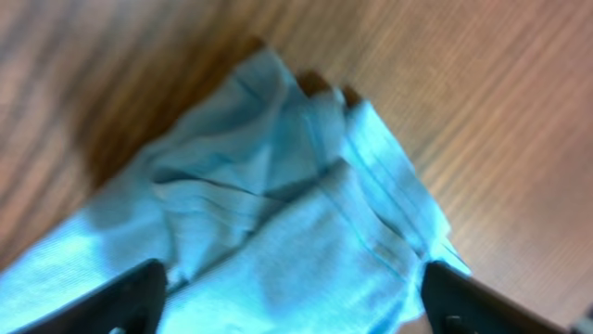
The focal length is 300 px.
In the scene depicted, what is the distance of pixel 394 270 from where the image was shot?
5.44 inches

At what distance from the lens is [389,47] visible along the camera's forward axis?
0.122 meters

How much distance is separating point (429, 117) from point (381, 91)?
0.098 ft

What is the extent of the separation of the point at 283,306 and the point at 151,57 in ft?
0.382

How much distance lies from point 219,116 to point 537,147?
17.3 centimetres

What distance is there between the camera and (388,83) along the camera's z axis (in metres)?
0.128

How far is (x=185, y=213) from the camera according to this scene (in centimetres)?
12.2

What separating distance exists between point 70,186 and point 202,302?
2.80 inches

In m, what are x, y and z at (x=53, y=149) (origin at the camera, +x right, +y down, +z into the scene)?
(-0.085, -0.006, 0.105)

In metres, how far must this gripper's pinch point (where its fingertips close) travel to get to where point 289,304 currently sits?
0.052

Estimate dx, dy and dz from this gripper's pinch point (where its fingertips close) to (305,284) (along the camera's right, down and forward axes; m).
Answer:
(0.005, 0.019, 0.041)

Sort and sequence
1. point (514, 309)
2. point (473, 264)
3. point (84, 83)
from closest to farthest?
1. point (514, 309)
2. point (84, 83)
3. point (473, 264)

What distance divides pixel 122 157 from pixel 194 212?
0.034 metres

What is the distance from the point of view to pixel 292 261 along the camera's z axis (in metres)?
0.134

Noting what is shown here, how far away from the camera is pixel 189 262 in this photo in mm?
127

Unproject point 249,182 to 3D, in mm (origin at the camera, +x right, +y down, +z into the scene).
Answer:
(-18, 7, 124)

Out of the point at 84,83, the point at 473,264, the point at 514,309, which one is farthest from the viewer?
the point at 473,264

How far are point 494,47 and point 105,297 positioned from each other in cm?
17.1

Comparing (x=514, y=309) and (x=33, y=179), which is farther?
(x=33, y=179)

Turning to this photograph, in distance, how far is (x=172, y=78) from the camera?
0.348ft

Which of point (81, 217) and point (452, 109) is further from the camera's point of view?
point (452, 109)

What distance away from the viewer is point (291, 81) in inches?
4.56

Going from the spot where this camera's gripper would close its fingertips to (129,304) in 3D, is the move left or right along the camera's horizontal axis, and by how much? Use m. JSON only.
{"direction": "left", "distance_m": 0.041}

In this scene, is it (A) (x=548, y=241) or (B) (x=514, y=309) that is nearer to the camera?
(B) (x=514, y=309)

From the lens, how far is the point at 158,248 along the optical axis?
0.411 ft

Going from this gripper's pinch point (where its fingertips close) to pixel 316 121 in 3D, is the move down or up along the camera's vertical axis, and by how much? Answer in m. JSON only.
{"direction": "up", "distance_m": 0.053}

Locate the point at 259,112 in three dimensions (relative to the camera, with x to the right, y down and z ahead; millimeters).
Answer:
(-13, -21, 117)
